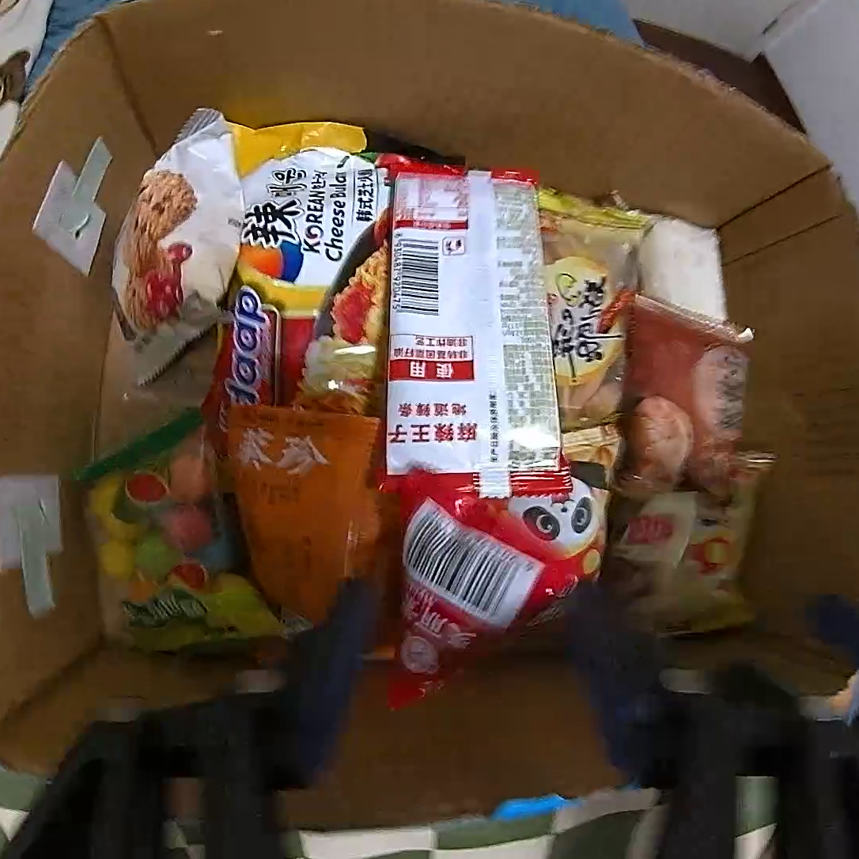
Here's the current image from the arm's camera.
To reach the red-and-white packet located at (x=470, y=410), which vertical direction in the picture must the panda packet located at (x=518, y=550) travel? up
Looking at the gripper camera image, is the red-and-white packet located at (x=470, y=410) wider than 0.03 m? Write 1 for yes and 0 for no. 1
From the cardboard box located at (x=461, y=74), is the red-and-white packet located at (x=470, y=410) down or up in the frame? down
